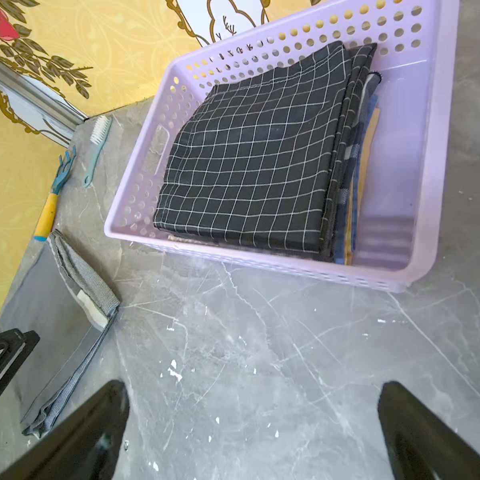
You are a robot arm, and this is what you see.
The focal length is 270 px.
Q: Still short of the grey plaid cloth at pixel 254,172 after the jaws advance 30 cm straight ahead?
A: no
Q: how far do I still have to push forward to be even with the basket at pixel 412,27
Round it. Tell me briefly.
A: Roughly 26 cm.
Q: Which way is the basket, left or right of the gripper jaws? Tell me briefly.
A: Should be right.
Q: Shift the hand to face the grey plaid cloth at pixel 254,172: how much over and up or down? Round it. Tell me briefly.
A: Correction is 1 cm right and 2 cm up.
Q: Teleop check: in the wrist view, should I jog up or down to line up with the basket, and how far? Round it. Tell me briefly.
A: 14 cm up relative to the gripper axis.
